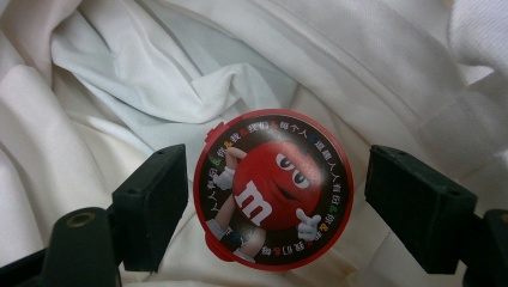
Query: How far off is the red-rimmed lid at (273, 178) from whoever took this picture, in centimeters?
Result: About 10 cm
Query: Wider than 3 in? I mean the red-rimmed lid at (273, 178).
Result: No
